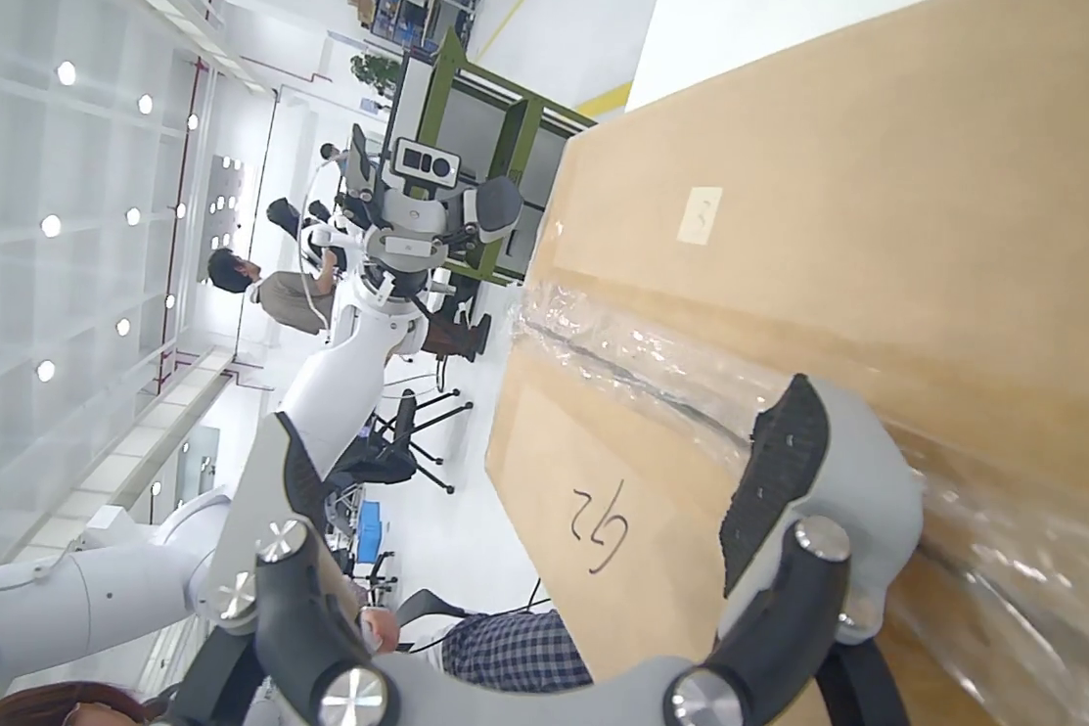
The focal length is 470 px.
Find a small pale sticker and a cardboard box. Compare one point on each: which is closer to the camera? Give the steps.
Small pale sticker: pixel (704, 200), depth ≈ 17.1 cm
Cardboard box: pixel (939, 207), depth ≈ 9.7 cm
Compare the depths: 9.7 < 17.1
Closer: cardboard box
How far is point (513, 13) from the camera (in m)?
3.411
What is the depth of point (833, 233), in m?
0.121
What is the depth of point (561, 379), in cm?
26.2
